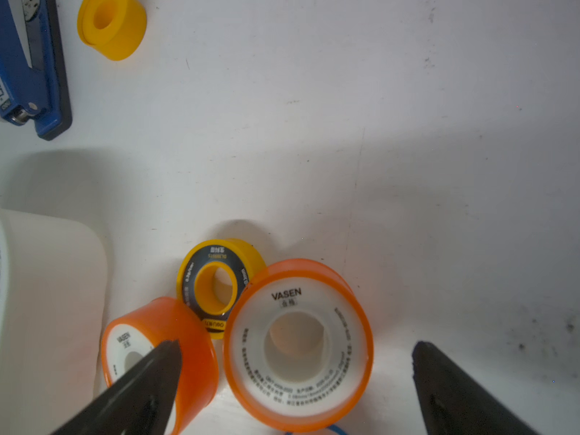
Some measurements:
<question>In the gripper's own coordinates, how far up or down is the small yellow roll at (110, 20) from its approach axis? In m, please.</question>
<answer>Move 0.134 meters up.</answer>
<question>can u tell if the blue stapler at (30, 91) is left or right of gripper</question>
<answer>Pretty sure it's left.</answer>
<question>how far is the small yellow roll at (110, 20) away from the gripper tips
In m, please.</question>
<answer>My estimate: 0.280 meters.</answer>
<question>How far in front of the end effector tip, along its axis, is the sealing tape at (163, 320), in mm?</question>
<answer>34 millimeters in the pointing direction.</answer>
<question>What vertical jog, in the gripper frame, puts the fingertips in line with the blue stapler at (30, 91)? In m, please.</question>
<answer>Move 0.084 meters up.</answer>
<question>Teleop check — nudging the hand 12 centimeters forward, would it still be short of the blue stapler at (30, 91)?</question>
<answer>Yes.</answer>
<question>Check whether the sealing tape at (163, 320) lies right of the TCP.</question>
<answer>No.</answer>
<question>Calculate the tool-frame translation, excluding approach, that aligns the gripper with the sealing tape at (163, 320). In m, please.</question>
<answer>Shift 0.071 meters left and 0.021 meters down.</answer>
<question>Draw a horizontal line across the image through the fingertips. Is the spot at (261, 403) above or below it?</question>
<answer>In the image, the spot at (261, 403) is below the fingertips.</answer>
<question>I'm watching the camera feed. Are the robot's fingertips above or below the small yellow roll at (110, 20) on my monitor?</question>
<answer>In the photo, the robot's fingertips are below the small yellow roll at (110, 20).</answer>
